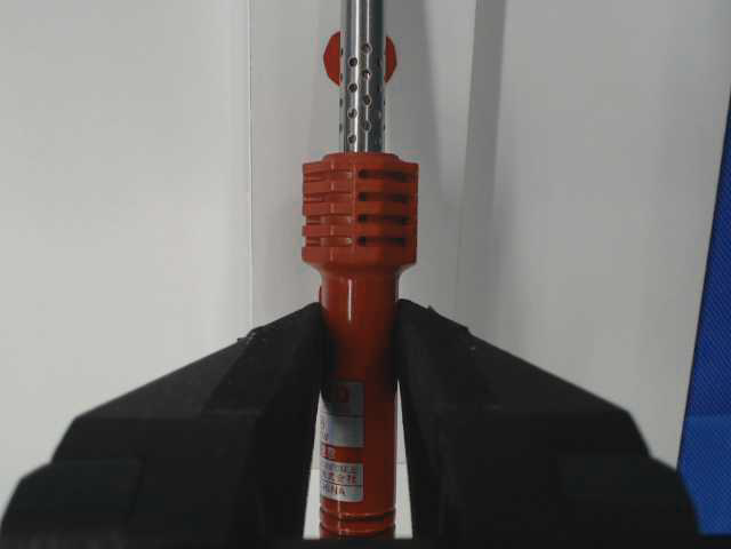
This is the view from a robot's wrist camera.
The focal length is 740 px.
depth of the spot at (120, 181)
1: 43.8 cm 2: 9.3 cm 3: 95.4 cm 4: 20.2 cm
4
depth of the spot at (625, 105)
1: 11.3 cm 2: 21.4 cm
2
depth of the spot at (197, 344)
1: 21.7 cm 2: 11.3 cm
1
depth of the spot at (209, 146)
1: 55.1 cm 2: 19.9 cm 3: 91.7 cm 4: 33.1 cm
2
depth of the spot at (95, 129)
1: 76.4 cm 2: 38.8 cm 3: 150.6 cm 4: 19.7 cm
4
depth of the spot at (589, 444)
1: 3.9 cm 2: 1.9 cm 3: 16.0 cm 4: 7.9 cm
4
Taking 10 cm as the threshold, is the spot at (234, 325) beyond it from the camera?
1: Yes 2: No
1
